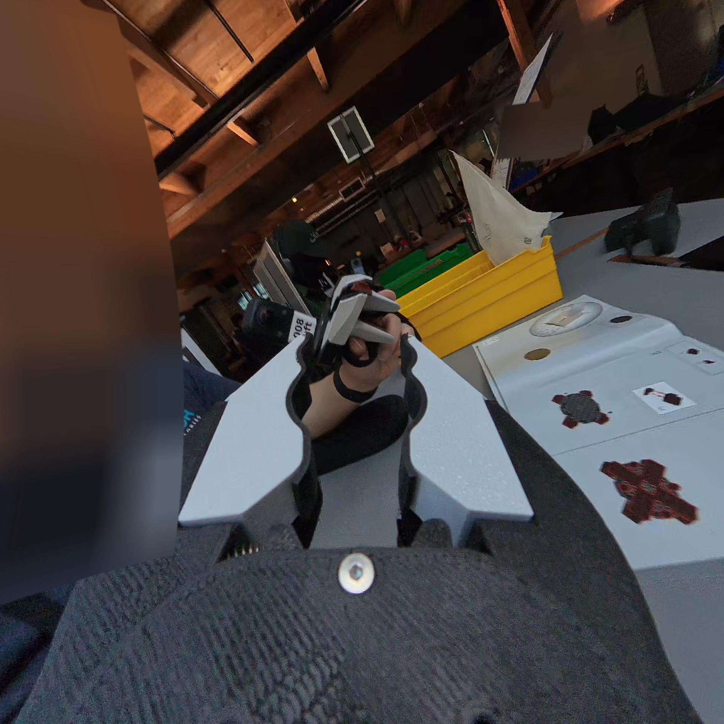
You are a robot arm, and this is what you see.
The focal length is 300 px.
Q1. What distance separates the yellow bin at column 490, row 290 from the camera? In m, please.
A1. 0.486m

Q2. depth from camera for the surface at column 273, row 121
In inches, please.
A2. 175.8in

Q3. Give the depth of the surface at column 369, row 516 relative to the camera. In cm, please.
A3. 31.0cm

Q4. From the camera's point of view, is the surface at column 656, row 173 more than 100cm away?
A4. Yes

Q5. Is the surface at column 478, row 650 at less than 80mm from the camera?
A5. Yes

